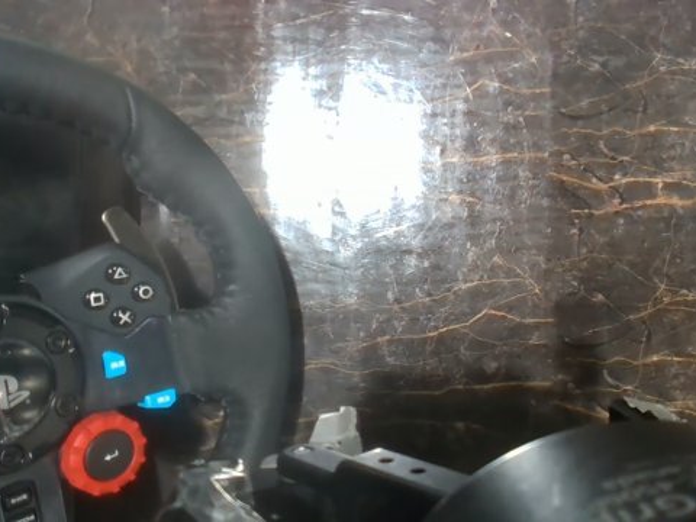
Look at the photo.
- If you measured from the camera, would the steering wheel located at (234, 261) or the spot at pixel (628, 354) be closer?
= steering wheel located at (234, 261)
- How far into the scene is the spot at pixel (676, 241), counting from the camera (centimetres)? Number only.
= 41.7
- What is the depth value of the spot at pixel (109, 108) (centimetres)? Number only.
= 27.6
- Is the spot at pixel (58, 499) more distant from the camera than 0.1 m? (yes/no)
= Yes.
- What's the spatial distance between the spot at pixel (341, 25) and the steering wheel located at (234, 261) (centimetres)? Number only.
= 18.5
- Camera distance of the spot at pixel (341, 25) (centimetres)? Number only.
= 42.2
